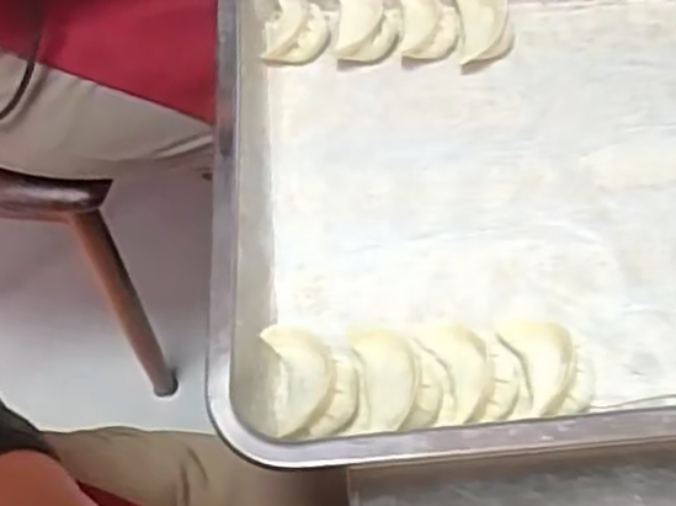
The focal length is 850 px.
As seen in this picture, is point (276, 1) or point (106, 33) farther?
point (106, 33)

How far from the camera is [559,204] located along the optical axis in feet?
1.541

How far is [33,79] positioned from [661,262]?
1.501ft

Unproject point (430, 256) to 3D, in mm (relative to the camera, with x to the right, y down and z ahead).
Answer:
(49, 2, 450)

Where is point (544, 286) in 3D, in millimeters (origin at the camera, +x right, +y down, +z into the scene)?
(107, 17, 436)

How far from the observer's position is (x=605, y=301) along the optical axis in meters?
0.431

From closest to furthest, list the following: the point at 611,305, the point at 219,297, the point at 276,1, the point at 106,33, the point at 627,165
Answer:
1. the point at 219,297
2. the point at 611,305
3. the point at 627,165
4. the point at 276,1
5. the point at 106,33

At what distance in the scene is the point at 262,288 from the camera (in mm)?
415

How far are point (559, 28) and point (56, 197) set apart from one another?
1.411ft

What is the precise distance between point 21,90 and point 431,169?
1.105 ft

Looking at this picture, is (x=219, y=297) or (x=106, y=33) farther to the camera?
(x=106, y=33)

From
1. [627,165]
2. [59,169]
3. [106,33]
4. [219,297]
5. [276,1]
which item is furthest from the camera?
[59,169]

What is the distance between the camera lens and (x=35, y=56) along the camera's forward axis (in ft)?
2.056

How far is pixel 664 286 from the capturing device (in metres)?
0.436

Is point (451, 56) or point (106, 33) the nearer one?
point (451, 56)

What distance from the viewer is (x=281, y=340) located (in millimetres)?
400

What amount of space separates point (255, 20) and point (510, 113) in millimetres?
168

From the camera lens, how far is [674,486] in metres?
0.378

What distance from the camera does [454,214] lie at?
465 mm

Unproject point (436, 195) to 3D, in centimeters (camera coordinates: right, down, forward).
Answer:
(5.5, -3.2, 47.5)

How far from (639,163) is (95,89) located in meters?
0.395

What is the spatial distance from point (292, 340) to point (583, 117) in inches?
9.27

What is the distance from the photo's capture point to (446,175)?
483mm
